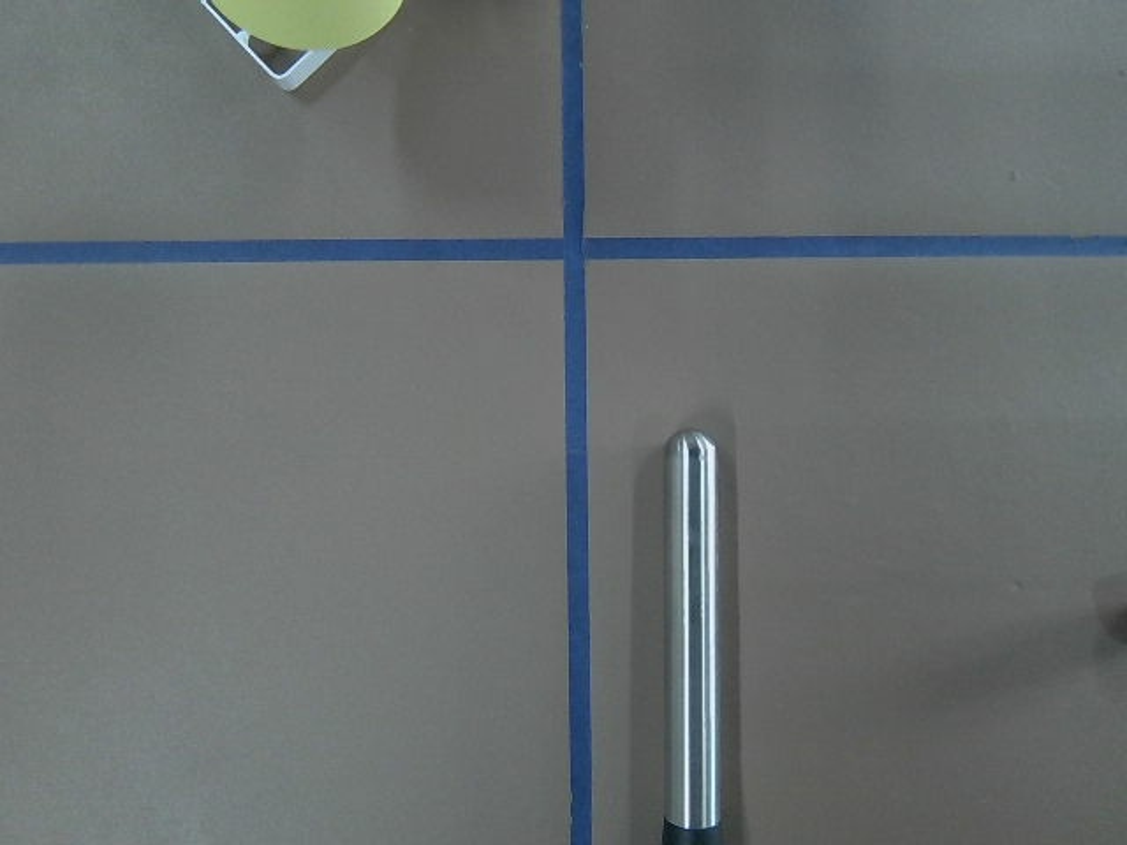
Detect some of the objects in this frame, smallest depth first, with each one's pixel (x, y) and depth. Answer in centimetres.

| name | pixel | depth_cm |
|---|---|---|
| white plastic frame | [309, 62] | 36.1 |
| silver metal rod | [692, 689] | 36.5 |

